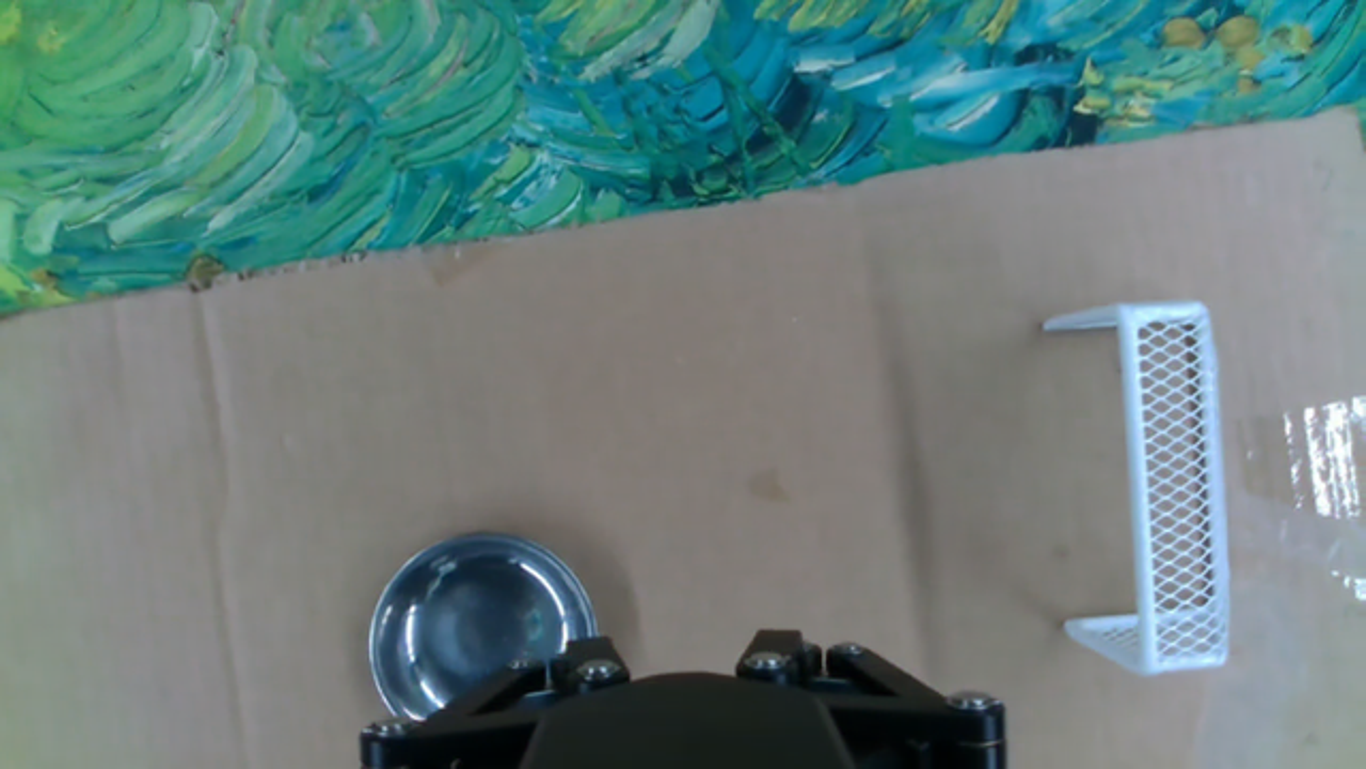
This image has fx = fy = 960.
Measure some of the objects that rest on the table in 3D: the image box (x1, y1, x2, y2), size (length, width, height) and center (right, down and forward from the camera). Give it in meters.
1. white mesh rack: [1044, 301, 1229, 675]; [0.113, 0.077, 0.067]; [0.160, 0.030, 0.319] m

